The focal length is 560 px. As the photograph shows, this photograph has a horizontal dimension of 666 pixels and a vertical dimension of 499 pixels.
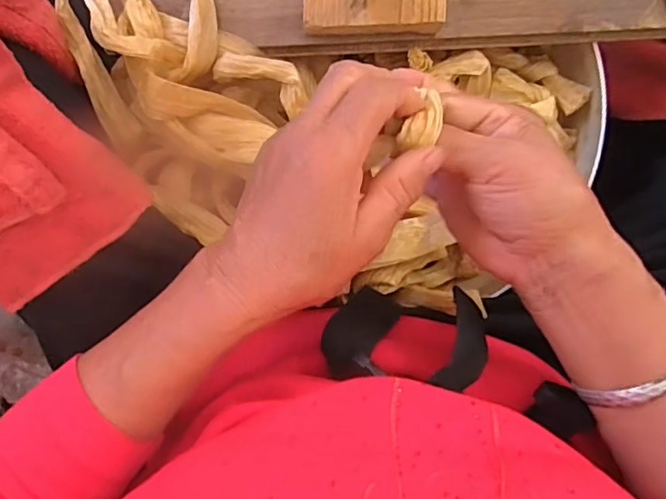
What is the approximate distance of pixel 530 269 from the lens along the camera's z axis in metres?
0.292

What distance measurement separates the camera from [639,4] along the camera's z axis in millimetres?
368

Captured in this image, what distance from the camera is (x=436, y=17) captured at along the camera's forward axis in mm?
350

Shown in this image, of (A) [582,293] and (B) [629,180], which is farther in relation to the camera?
(B) [629,180]

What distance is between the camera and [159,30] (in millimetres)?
353

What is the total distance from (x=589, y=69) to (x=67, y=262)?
1.217 feet

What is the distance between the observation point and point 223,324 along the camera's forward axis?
0.258m

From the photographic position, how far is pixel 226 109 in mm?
360

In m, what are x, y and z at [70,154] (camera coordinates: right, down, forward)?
(-0.153, -0.055, 0.305)

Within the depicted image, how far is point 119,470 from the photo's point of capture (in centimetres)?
27.4

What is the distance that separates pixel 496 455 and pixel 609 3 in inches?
11.36

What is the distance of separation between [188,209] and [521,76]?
0.849 ft

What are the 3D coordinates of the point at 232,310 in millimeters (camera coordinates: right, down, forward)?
(-48, 28, 258)

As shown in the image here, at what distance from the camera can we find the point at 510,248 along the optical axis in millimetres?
290

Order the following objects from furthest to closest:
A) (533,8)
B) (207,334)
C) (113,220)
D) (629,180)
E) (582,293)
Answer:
(629,180) → (533,8) → (113,220) → (582,293) → (207,334)

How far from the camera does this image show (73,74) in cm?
36.6

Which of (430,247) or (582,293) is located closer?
(582,293)

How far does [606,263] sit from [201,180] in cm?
25.4

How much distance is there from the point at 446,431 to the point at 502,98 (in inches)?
9.21

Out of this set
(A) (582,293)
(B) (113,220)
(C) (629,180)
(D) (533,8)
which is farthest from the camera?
(C) (629,180)

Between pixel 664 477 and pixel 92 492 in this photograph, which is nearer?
pixel 92 492

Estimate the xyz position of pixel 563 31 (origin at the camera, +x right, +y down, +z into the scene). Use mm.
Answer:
(148, -143, 372)

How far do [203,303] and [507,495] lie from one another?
150mm
